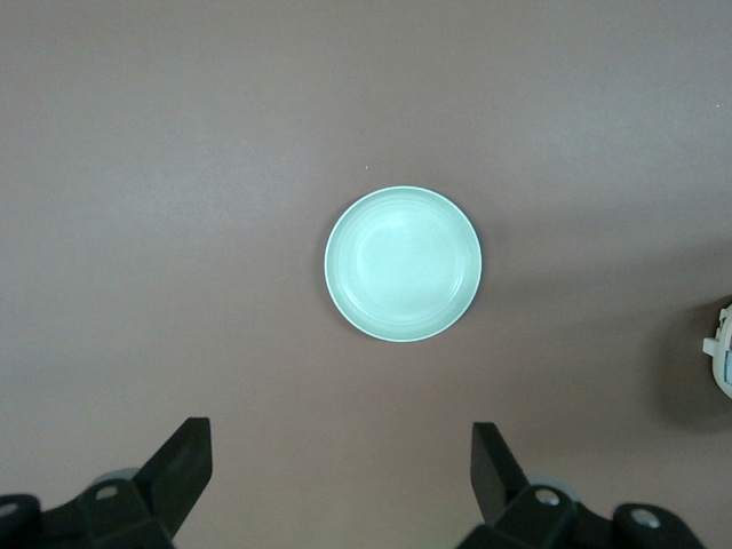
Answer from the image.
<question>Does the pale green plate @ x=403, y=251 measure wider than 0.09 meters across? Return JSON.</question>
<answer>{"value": true}</answer>
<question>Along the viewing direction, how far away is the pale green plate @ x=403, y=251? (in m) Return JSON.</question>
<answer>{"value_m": 0.541}</answer>
